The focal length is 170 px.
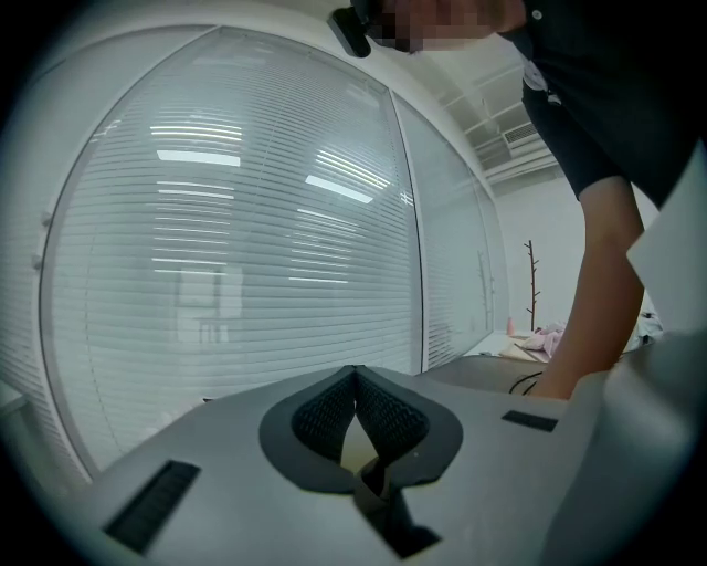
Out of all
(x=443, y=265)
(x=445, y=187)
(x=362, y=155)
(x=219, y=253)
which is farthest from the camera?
(x=445, y=187)

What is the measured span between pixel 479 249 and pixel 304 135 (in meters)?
1.351

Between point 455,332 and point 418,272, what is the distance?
0.421 m

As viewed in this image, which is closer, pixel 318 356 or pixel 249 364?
pixel 249 364

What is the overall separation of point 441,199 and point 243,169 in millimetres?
905

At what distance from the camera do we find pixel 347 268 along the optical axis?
437 millimetres

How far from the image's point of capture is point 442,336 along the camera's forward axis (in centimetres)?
67.0

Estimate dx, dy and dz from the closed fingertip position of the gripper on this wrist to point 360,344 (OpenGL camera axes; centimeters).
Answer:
(1.0, -11.3, -33.2)

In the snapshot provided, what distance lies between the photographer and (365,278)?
0.467 metres

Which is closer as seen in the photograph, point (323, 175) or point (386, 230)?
point (323, 175)

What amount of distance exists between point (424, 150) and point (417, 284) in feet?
2.719

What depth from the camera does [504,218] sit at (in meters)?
1.889

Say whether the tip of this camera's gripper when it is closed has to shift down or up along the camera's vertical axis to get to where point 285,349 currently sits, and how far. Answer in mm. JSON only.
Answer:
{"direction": "down", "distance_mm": 90}

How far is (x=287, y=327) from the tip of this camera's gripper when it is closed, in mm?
280

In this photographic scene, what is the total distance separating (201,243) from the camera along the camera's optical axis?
255mm

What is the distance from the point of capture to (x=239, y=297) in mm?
293

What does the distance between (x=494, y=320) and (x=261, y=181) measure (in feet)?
5.996

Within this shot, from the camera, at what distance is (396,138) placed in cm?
63.8

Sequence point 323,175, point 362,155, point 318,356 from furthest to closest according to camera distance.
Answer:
point 362,155
point 323,175
point 318,356

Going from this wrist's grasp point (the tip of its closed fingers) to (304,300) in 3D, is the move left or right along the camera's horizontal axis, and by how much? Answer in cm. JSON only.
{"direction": "left", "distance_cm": 12.0}

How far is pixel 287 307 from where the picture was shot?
1.134ft

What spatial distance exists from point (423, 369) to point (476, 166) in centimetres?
255.5

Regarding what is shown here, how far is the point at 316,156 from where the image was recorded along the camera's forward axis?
0.408 m

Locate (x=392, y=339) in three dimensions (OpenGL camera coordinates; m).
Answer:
(0.123, -0.179, -0.509)

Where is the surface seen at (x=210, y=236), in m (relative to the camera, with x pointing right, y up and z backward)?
(-0.286, 0.096, -0.265)

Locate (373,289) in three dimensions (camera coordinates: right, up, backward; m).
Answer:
(0.058, -0.015, -0.482)

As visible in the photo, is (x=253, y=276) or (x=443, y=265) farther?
(x=443, y=265)
